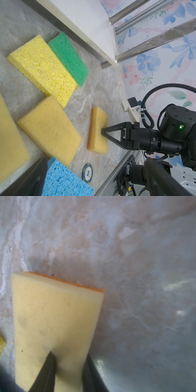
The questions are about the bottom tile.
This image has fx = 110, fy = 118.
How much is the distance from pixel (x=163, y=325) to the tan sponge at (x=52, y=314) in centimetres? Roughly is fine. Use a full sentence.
A straight line from pixel (x=163, y=325) to the tan sponge at (x=52, y=314) would be 7 cm long.
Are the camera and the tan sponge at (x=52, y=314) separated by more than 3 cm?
Yes
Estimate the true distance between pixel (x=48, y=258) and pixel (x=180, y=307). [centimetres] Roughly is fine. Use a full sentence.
A string stretched from pixel (x=48, y=258) to pixel (x=180, y=307) would measure 9 cm.
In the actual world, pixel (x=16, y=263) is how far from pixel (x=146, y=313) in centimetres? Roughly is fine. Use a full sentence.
The vector from pixel (x=16, y=263) to pixel (x=146, y=313) has a length of 11 cm.
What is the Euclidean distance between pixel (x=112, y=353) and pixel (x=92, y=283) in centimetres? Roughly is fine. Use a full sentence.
The Euclidean distance from pixel (x=112, y=353) to pixel (x=92, y=283) measures 5 cm.
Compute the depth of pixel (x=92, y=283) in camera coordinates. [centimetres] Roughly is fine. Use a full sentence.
The estimated depth of pixel (x=92, y=283) from the camera is 8 cm.
